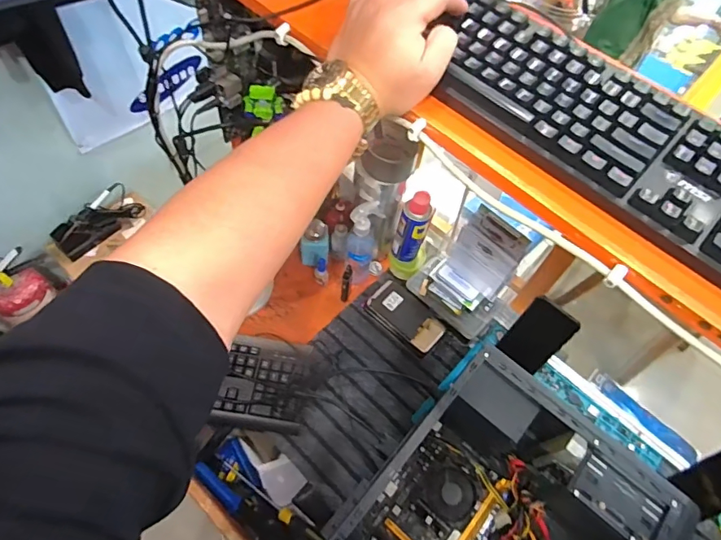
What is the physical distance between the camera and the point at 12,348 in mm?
236

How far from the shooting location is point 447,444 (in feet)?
2.40

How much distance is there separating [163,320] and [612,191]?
35.0 cm

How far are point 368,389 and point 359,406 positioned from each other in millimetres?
32

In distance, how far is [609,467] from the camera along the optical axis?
63.0 cm

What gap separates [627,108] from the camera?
40.6cm

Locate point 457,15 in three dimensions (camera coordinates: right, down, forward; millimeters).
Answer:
(92, -242, 454)

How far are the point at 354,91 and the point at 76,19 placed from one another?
902 mm

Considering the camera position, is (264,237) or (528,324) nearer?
(264,237)

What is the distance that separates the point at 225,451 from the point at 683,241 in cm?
81.6

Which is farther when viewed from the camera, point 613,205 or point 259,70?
point 259,70

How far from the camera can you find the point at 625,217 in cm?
38.8

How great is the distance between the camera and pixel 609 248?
1.267ft

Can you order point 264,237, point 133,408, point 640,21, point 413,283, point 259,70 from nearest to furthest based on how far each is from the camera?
point 133,408 < point 264,237 < point 640,21 < point 259,70 < point 413,283

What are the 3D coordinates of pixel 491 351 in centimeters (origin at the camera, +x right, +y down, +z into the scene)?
(18.8, 11.8, 69.0)

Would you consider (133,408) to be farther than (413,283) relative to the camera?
No

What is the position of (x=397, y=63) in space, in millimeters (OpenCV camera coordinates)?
(32, -177, 408)

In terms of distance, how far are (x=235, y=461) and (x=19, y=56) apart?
936mm

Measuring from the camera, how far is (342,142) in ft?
1.29

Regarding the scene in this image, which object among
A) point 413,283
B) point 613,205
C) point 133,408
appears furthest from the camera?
point 413,283

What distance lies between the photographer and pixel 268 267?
0.34 metres

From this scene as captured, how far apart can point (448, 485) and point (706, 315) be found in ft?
1.52

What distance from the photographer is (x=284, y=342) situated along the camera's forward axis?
2.759ft
